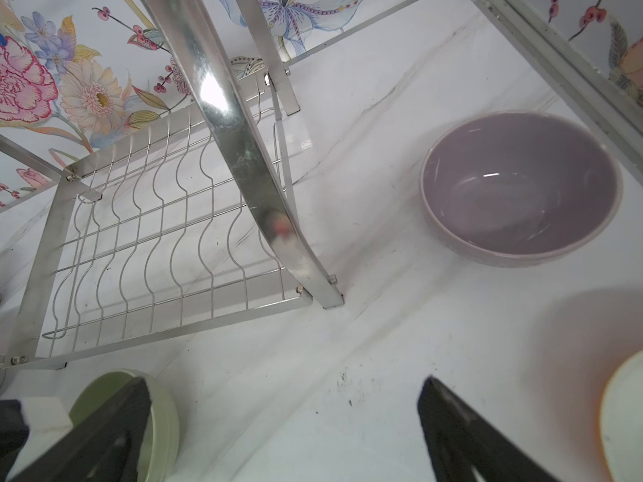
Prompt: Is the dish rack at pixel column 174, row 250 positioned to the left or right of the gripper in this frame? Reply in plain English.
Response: To grasp the dish rack at pixel column 174, row 250, the jaws have to slide left.

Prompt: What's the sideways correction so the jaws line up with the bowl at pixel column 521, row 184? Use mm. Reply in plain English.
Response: The left/right gap between the gripper fingers and the bowl at pixel column 521, row 184 measures 205 millimetres right.

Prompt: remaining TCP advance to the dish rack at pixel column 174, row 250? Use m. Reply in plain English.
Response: The fingertips would draw even with the dish rack at pixel column 174, row 250 after a forward move of 0.262 metres.

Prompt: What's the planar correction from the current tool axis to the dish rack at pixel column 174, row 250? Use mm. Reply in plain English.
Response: Aligning the claw with the dish rack at pixel column 174, row 250 in the gripper's frame takes 139 millimetres left and 97 millimetres down.

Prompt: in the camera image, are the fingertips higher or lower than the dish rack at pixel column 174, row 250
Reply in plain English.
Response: In the camera image, the fingertips appear lower than the dish rack at pixel column 174, row 250.

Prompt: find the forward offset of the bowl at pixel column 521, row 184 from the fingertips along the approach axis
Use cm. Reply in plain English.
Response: Moving straight along its axis, the tool tip reaches the level of the bowl at pixel column 521, row 184 after 16.2 centimetres.

